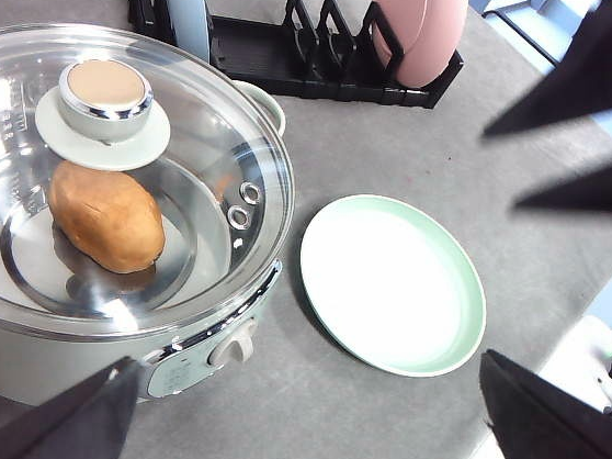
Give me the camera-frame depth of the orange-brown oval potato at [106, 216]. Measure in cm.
33.3 cm
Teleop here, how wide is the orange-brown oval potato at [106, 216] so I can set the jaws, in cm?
8.8 cm
